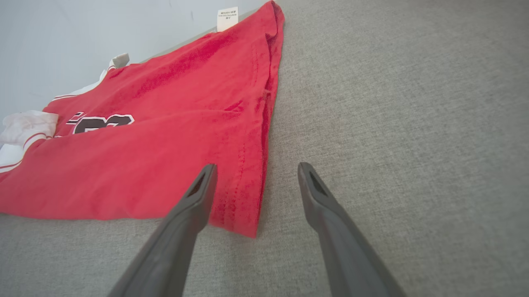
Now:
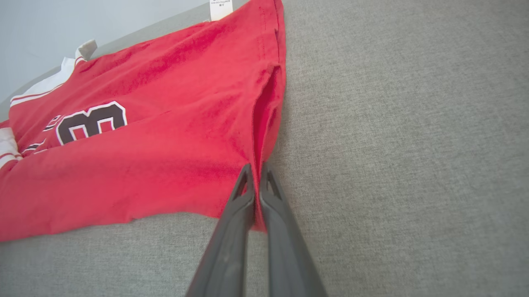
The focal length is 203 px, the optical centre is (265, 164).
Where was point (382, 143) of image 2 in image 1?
[413, 203]
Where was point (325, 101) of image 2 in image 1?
[335, 147]
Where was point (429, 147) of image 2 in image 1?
[474, 208]
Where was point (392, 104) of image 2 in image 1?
[418, 150]
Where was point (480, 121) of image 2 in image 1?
out of view
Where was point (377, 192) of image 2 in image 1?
[416, 274]
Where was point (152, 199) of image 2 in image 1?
hidden
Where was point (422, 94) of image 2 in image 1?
[454, 134]
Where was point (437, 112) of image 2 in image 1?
[478, 158]
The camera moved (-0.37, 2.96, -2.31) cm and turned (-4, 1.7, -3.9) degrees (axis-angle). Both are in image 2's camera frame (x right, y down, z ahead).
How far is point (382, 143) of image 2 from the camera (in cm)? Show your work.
Same point in image 1: (413, 203)
Lens distortion: small
Corrected for the turn = (413, 203) rotated by (4, -1.7, 3.9) degrees = (400, 197)
Parallax in y = 197 - 143 = 54 px
Pixels from centre = 197 - 164 = 33 px
Depth = (focal length * move down - pixels from centre * move ahead) / parallax = (203 * 2.96 - 33 * (-2.31)) / 54 = (600.88 - (-76.23)) / 54 = 677.11 / 54 = 12.5 cm
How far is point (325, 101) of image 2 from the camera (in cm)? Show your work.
Same point in image 1: (335, 147)
Lens distortion: small
Corrected for the turn = (335, 147) rotated by (4, -1.7, 3.9) degrees = (330, 137)
Parallax in y = 137 - 101 = 36 px
Pixels from centre = 137 - 164 = -27 px
Depth = (focal length * move down - pixels from centre * move ahead) / parallax = (203 * 2.96 - (-27) * (-2.31)) / 36 = (600.88 - 62.37) / 36 = 538.51 / 36 = 15.0 cm
